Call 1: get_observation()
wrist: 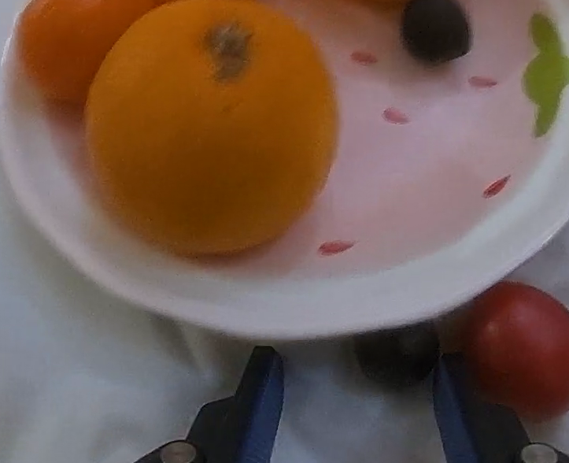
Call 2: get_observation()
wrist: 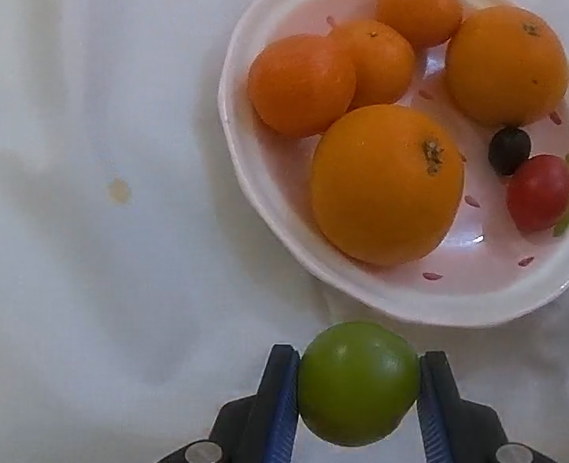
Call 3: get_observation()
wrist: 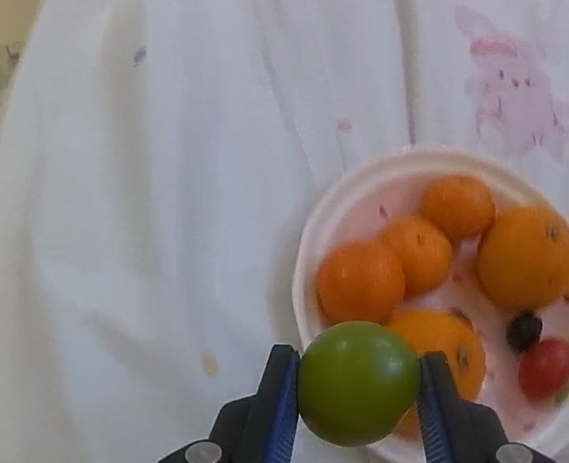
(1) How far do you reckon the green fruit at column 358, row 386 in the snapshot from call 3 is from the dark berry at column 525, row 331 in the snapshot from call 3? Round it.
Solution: 19 cm
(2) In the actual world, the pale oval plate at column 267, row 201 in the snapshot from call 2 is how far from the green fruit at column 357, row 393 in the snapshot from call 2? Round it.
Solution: 9 cm
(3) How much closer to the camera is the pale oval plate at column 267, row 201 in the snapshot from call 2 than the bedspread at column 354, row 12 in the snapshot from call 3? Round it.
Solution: 17 cm
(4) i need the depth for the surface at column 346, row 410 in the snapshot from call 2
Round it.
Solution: 11 cm
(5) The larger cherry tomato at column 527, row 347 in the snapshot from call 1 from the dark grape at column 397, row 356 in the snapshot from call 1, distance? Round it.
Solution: 3 cm
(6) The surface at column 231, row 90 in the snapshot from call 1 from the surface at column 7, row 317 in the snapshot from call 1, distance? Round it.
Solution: 9 cm
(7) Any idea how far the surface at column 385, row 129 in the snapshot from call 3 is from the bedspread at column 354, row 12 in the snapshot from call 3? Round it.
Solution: 11 cm
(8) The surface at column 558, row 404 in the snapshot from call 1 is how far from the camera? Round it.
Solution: 10 cm
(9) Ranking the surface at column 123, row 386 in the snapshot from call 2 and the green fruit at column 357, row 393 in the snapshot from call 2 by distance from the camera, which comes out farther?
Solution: the surface at column 123, row 386 in the snapshot from call 2
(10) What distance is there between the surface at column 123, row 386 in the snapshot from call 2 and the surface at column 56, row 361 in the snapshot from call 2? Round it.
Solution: 3 cm
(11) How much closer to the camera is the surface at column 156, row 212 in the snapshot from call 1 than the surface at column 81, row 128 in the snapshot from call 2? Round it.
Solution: 8 cm
